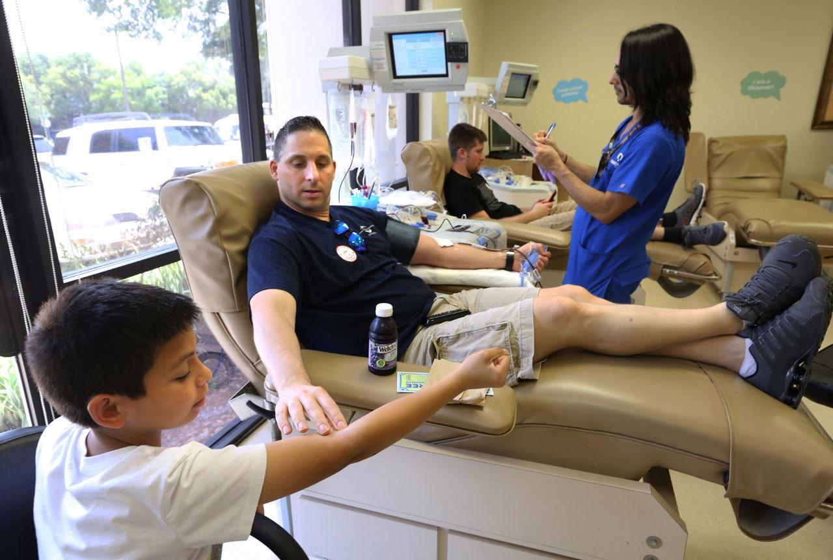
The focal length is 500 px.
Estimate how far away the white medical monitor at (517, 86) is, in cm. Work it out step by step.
Edges: (495, 84), (538, 84)
Actual span ≈ 29.1 cm
Span in pixels = 538 - 495 = 43 px
Distance = focal length · actual span / span in pixels = 500 · 29.1 / 43 = 338.4 cm
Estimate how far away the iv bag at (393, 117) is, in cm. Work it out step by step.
Edges: (392, 95), (392, 139)
Actual span ≈ 21.7 cm
Span in pixels = 139 - 95 = 44 px
Distance = focal length · actual span / span in pixels = 500 · 21.7 / 44 = 246.6 cm
